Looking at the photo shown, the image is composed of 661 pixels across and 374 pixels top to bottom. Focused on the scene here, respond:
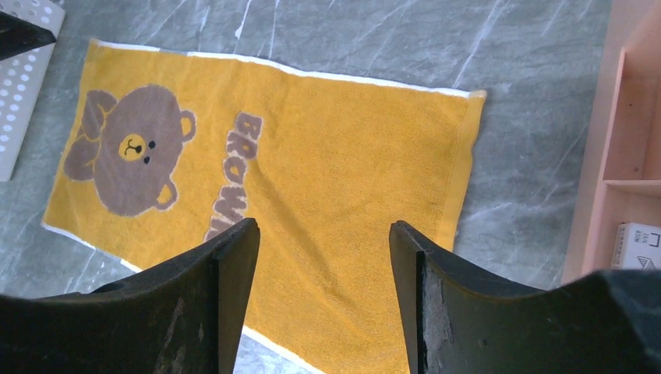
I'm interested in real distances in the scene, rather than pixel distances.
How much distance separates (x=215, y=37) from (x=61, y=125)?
268 mm

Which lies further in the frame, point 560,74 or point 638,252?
point 560,74

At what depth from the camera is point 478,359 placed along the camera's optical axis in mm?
60

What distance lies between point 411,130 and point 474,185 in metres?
0.067

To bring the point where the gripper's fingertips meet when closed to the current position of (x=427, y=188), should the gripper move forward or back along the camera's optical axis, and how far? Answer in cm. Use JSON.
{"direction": "forward", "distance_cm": 11.7}

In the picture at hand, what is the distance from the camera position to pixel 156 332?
2.54 inches

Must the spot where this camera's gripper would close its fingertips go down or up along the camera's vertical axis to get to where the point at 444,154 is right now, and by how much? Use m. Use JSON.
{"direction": "up", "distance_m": 0.043}

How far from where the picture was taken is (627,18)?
0.218 meters

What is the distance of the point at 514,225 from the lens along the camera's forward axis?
0.240 m

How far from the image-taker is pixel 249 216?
1.057ft

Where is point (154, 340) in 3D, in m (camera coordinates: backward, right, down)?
(-0.064, -0.035, 0.030)

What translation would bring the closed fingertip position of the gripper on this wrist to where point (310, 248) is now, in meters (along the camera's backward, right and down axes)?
(-0.143, -0.017, 0.036)

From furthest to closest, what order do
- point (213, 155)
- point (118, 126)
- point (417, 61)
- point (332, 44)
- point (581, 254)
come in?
1. point (118, 126)
2. point (213, 155)
3. point (332, 44)
4. point (417, 61)
5. point (581, 254)

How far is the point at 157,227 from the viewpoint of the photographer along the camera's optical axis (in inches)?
14.19

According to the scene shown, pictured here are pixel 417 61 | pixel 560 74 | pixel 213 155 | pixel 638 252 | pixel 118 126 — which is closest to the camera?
pixel 638 252

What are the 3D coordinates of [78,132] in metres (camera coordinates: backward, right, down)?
(-0.443, -0.342, -0.071)

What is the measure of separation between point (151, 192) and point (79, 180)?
0.130 meters

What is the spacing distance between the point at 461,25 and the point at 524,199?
0.152m

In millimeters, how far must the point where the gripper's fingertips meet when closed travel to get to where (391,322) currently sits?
147

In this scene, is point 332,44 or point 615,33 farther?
point 332,44

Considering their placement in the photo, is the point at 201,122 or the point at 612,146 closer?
the point at 612,146

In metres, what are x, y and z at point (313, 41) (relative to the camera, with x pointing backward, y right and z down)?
(-0.332, -0.022, -0.141)

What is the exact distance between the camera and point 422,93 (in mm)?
282

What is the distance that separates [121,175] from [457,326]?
1.430 feet

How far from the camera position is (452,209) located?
0.842 feet

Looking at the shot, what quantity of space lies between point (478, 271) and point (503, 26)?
0.834 ft

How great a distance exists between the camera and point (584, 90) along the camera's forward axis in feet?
0.784
